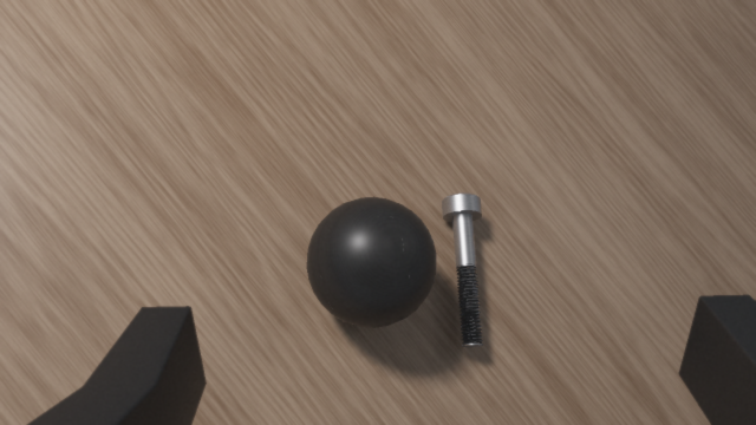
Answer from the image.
How far away along the pointing direction is the ball from the gripper fingertips in cm? 7.1
In this wrist-cam shot, is the bolt on the left or the right side of the fingers? right
Should you shift left or right to be lined up with the ball? left
how far to pixel (566, 59) from the fingertips
I need it in cm. 23.1
The gripper should point straight at pixel (50, 377). How far must it move in each in-plane direction in cm? 10.6 to the left and 5.6 down
Give the straight-line distance between pixel (706, 224) and the tool tip. I need it in cm. 24.3
